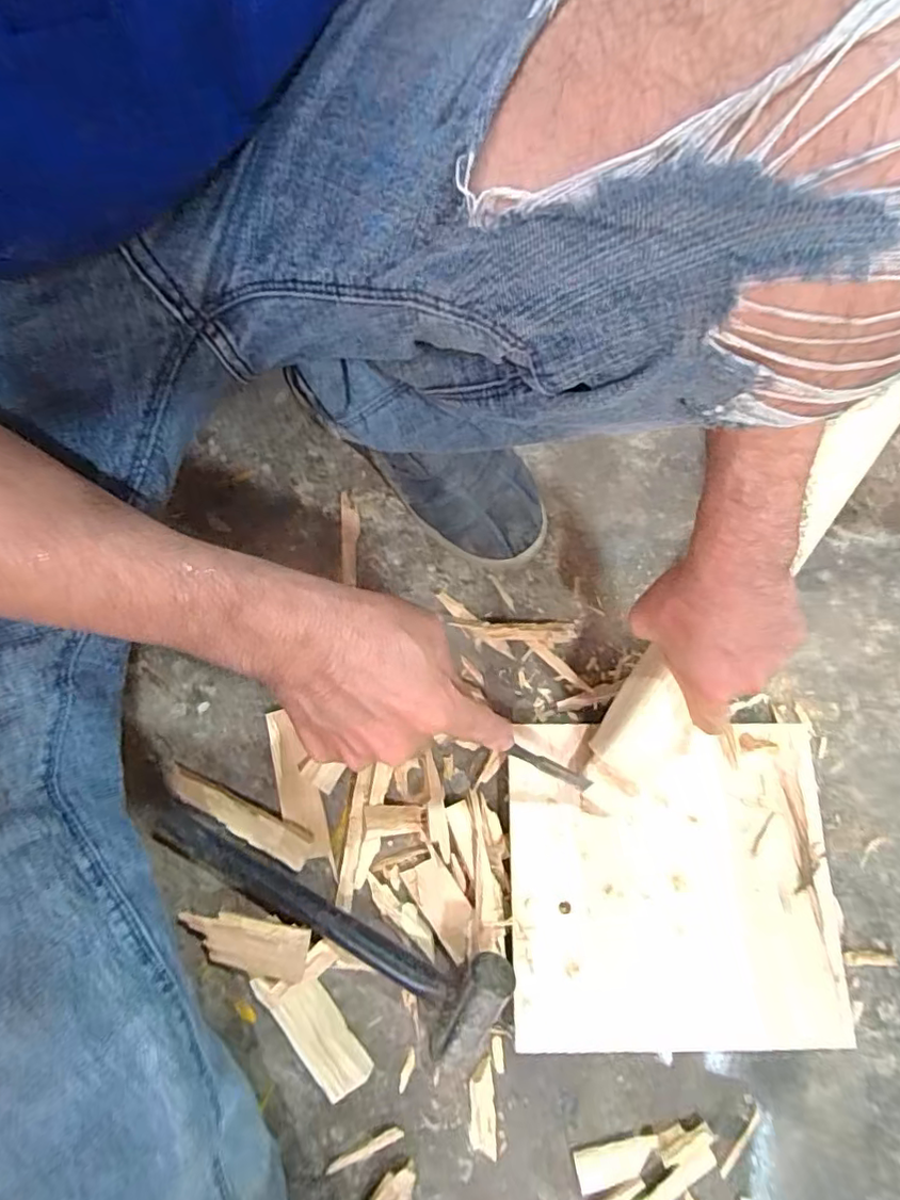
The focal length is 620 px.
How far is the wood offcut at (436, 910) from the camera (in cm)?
46.3
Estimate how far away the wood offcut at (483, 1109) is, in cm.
43.5
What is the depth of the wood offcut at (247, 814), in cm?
48.1
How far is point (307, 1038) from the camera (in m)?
0.433
